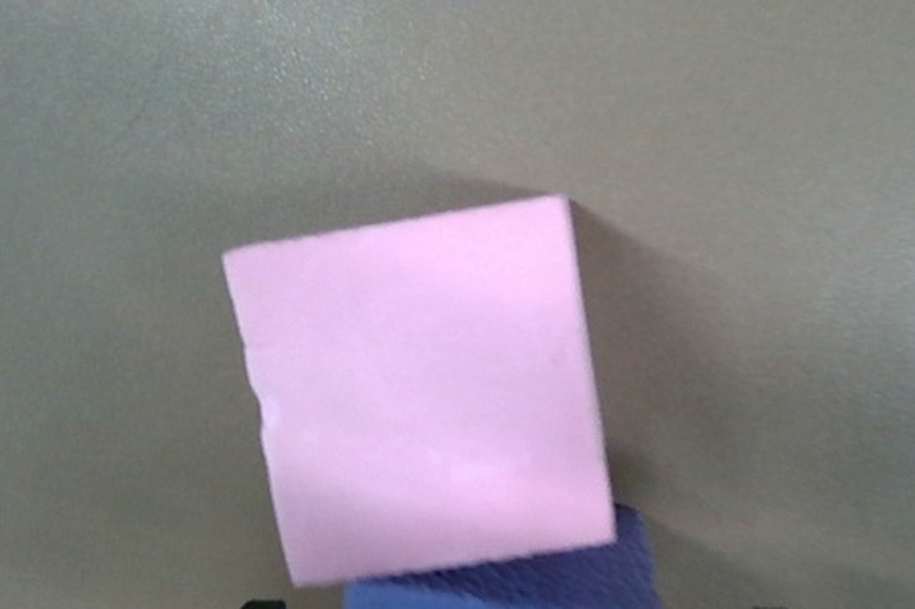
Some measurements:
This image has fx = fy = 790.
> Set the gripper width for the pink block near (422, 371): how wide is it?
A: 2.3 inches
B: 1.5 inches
A
